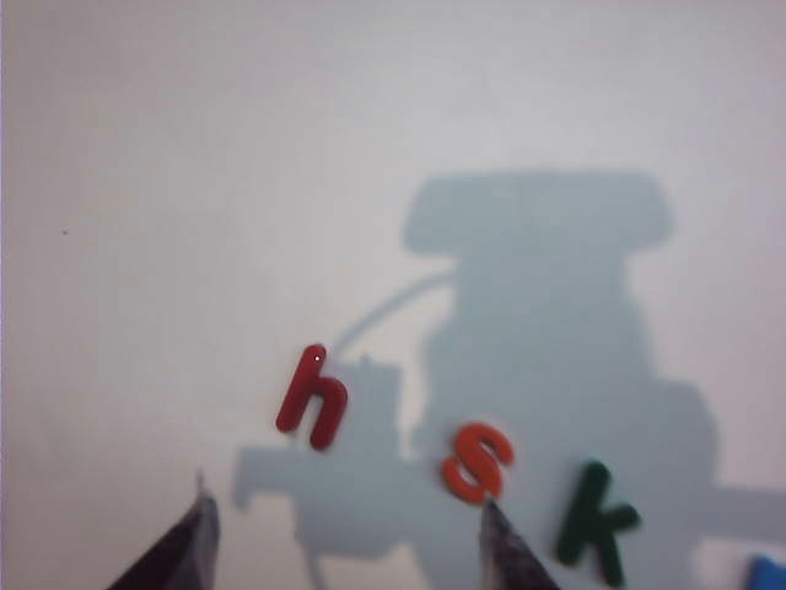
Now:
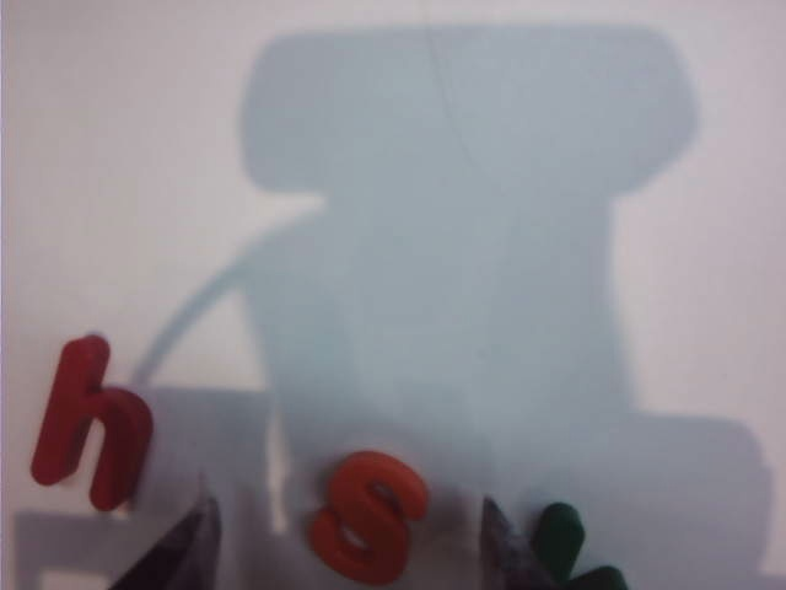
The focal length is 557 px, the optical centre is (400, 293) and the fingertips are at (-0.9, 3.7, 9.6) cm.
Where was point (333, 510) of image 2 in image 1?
[457, 457]
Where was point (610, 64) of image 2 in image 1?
[619, 195]
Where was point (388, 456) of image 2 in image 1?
[491, 426]
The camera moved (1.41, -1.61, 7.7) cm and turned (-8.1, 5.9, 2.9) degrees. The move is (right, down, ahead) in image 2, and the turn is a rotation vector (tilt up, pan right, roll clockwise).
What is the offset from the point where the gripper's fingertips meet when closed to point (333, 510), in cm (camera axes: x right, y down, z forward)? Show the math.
Same point in image 1: (457, 457)
Lens distortion: small
Corrected for the turn = (457, 457) rotated by (8.1, -5.9, -2.9) degrees = (404, 372)
Parallax in y = 372 - 510 = -138 px
Pixels from centre = 372 - 293 = 79 px
Depth = (focal length * move down - pixels from centre * move ahead) / parallax = (557 * (-1.61) - 79 * 7.7) / (-138) = (-896.77 - 608.3) / (-138) = -1505.07 / (-138) = 10.9 cm
Right of the camera = (x - centre x) * depth / focal length = (333 - 400) * 10.9 / 557 = -1.3 cm
Down from the camera = (y - centre y) * depth / focal length = (510 - 293) * 10.9 / 557 = 4.2 cm
Offset = (right, down, depth) - fingertips = (-1.3, 4.2, 10.9) - (-0.9, 3.7, 9.6) = (-0.4, 0.5, 1.3) cm
Would closing now pinch that exact spot? maybe
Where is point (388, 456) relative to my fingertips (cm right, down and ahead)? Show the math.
Same point in image 1: (491, 426)
Lens distortion: small
Corrected for the turn = (491, 426) rotated by (8.1, -5.9, -2.9) degrees = (436, 341)
Parallax in y = 341 - 456 = -115 px
Pixels from centre = 341 - 293 = 48 px
Depth = (focal length * move down - pixels from centre * move ahead) / parallax = (557 * (-1.61) - 48 * 7.7) / (-115) = (-896.77 - 369.6) / (-115) = -1266.37 / (-115) = 11.0 cm
Right of the camera = (x - centre x) * depth / focal length = (388 - 400) * 11.0 / 557 = -0.2 cm
Down from the camera = (y - centre y) * depth / focal length = (456 - 293) * 11.0 / 557 = 3.2 cm
Offset = (right, down, depth) - fingertips = (-0.2, 3.2, 11.0) - (-0.9, 3.7, 9.6) = (0.7, -0.5, 1.4) cm
Would closing now pinch that exact spot? maybe
